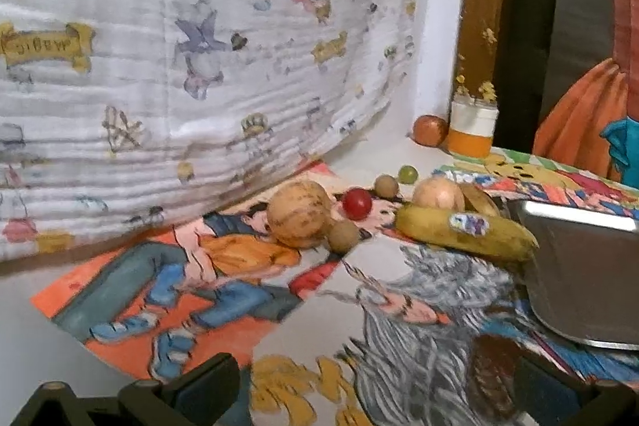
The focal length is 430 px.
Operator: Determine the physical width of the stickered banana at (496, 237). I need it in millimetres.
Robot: 34
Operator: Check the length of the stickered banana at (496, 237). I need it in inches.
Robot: 5
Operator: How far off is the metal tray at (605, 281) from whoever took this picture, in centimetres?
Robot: 36
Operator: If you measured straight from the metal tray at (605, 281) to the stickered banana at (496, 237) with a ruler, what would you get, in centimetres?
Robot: 12
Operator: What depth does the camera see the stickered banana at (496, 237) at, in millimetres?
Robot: 350
